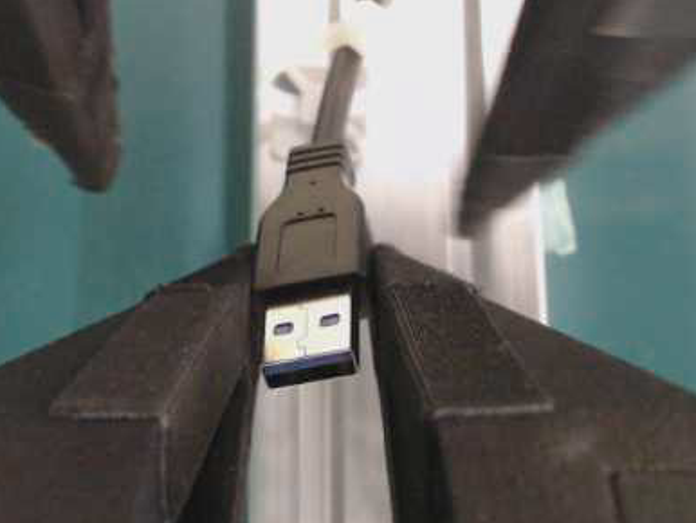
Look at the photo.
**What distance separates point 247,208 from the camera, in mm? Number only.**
260

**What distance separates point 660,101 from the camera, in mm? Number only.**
262

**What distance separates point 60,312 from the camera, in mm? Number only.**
258

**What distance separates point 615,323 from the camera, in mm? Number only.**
251

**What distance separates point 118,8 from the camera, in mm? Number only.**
273

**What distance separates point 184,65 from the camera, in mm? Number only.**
269

